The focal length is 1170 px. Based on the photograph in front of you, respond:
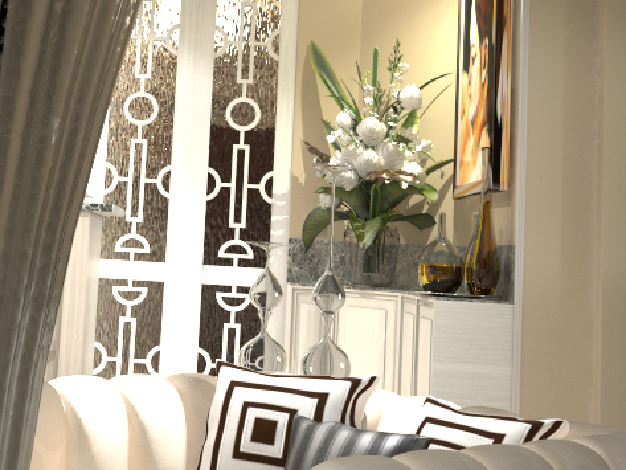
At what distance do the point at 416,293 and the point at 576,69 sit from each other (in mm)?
872

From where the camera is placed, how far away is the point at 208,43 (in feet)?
15.0

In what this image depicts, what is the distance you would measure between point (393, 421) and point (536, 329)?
175 cm

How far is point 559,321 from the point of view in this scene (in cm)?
354

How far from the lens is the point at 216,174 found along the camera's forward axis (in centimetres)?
455

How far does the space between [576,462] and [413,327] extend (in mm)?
2415

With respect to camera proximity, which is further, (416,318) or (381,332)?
(381,332)

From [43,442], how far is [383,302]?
8.37 feet

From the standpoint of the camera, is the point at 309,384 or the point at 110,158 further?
the point at 110,158

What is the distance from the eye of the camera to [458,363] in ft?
11.5

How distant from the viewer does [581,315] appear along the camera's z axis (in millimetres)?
3543

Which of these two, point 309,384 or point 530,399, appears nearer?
point 309,384

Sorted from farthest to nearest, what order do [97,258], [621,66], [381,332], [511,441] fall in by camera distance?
1. [381,332]
2. [621,66]
3. [97,258]
4. [511,441]

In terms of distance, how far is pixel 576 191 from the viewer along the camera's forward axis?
11.6 feet

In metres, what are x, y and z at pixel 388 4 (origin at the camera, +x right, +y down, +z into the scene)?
(0.29, -0.89, 4.51)

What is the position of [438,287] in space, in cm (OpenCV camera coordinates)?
(37, 16, 363)

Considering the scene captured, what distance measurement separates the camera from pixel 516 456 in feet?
4.63

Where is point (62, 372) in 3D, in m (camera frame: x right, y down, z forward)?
(-0.64, 0.35, 2.97)

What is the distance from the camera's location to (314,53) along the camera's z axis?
4540 mm

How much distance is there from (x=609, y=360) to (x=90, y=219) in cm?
153

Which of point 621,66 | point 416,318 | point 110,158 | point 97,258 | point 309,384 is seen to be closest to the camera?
point 309,384

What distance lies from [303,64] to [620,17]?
1.42 metres

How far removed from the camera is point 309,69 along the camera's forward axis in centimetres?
458
